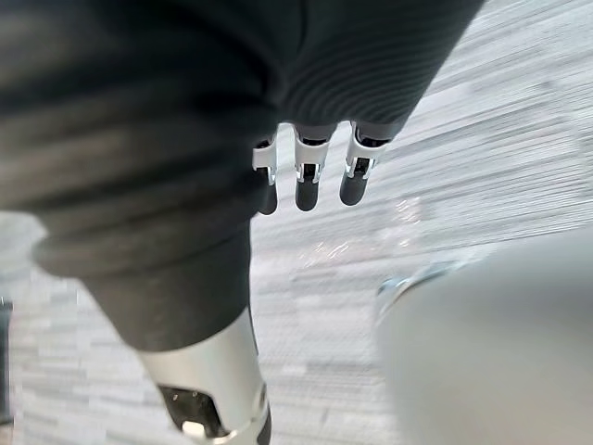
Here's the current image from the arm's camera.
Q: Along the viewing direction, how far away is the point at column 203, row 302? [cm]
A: 6.6 centimeters.
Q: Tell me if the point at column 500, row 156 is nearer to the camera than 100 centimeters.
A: Yep.
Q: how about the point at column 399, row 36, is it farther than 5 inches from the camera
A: Nope.
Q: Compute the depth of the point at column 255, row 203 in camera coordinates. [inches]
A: 2.7 inches.
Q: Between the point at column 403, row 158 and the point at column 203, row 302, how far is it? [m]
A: 0.576 meters.
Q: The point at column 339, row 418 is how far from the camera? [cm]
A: 57.9 centimeters.
